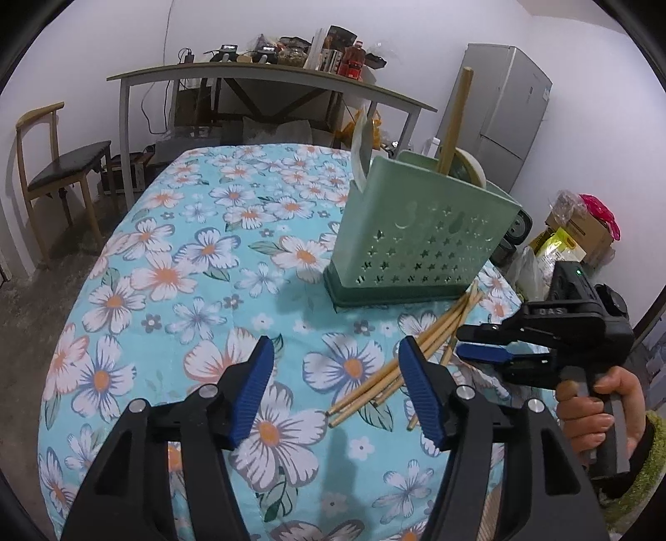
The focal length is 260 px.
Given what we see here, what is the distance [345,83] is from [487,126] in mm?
1390

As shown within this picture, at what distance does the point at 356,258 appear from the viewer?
8.27 inches

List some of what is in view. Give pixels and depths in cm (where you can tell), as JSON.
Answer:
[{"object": "chopsticks", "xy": [382, 375], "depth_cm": 18.7}, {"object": "floral tablecloth", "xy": [175, 266], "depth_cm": 21.5}, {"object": "green utensil holder", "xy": [416, 241], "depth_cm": 21.1}, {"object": "chopstick", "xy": [454, 120], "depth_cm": 13.1}, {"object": "green fuzzy sleeve", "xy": [649, 466]}, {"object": "pale spoon", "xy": [361, 145], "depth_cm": 16.4}]

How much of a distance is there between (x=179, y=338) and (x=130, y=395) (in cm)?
6.1

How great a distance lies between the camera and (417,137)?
198.7 centimetres

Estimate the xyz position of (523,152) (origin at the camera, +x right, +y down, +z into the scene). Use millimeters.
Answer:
(1609, -1082, 1522)

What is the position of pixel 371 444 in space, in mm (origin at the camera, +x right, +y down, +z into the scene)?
(26, 110, 146)

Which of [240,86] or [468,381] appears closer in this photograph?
[468,381]

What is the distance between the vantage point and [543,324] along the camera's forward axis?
15.0cm

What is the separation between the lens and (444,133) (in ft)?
6.02

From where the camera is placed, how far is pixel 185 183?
0.34 meters

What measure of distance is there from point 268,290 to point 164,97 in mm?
2040

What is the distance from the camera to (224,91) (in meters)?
1.36

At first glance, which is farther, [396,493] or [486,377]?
[486,377]

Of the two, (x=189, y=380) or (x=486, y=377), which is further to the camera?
(x=486, y=377)

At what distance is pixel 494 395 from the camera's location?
0.639 feet

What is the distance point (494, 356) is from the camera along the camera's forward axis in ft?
0.68

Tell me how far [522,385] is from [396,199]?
0.738ft
